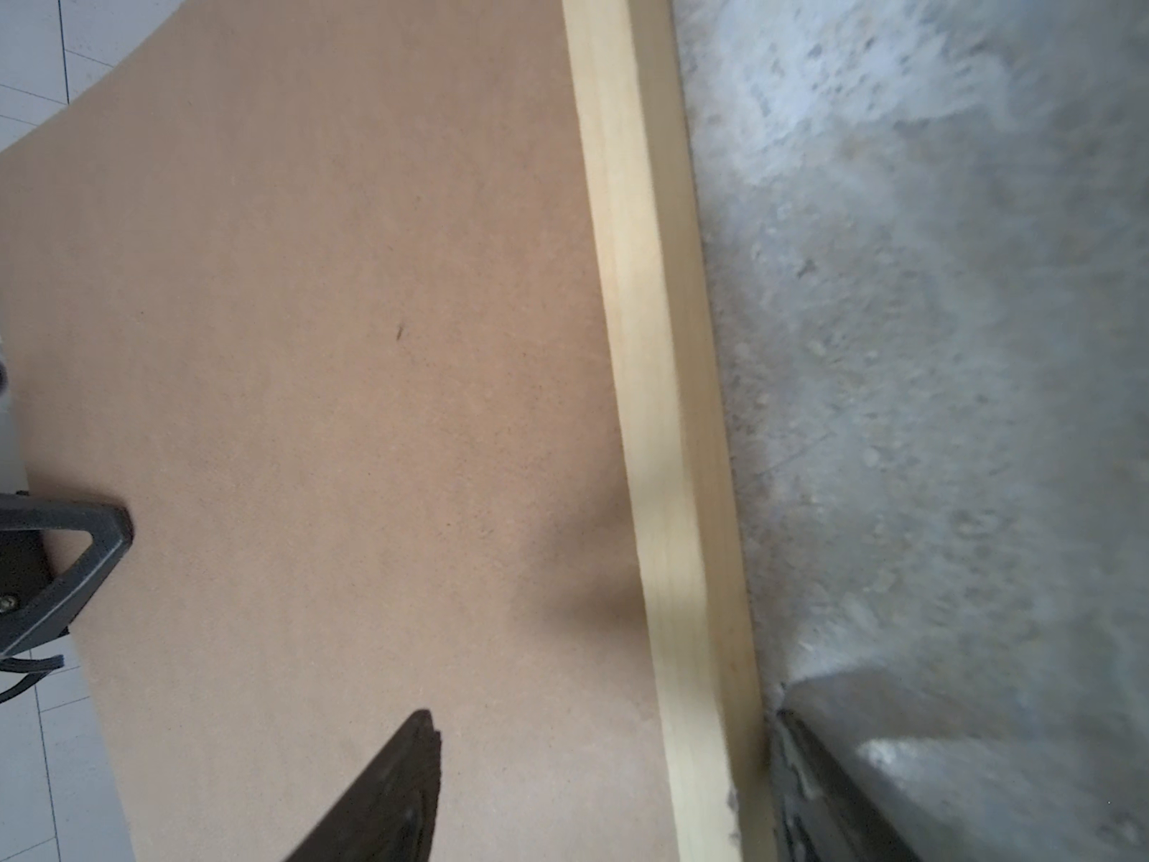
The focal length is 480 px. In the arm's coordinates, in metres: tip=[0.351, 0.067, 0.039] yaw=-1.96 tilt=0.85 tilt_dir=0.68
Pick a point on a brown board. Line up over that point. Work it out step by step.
Brown board: at (288, 235)
Going straight down, the gripper lands at: (664, 697)
Gap right in the image ≈ -0.117 m
Gap up in the image ≈ 0.112 m
Image right, in the arm's axes = (cos(yaw), sin(yaw)) = (cos(-1.96), sin(-1.96)) = (-0.379, -0.925)
Image up, in the arm's axes = (-sin(yaw), cos(yaw)) = (0.925, -0.379)
Move = gap right · image right + gap up · image up = -0.117 · (-0.379, -0.925) + 0.112 · (0.925, -0.379) = (0.148, 0.066) m
New position = tip + move = (0.351, 0.067) + (0.148, 0.066) = (0.499, 0.133) m
Distance to move = √(0.148² + 0.066²) = 0.162 m
Lined up before the move (within 0.02 m)? 0.162 ≥ 0.02, so no
